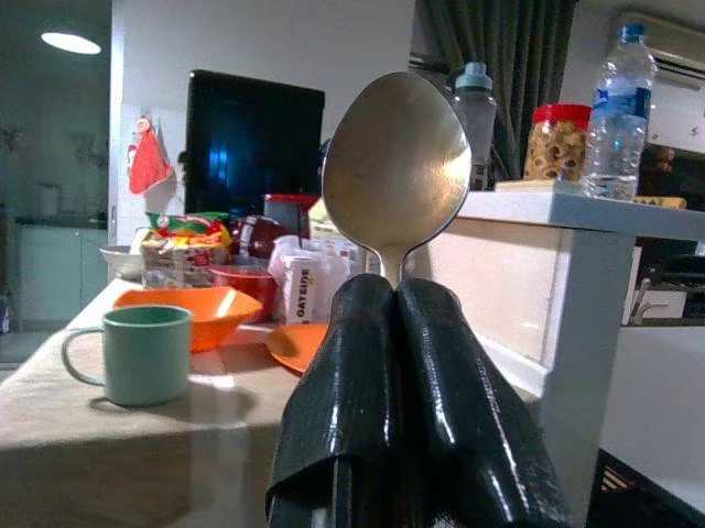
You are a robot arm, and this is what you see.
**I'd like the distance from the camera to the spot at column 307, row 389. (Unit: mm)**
66 mm.

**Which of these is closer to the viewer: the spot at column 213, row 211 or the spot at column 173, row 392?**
The spot at column 173, row 392.

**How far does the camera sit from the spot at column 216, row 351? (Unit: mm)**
567 mm.

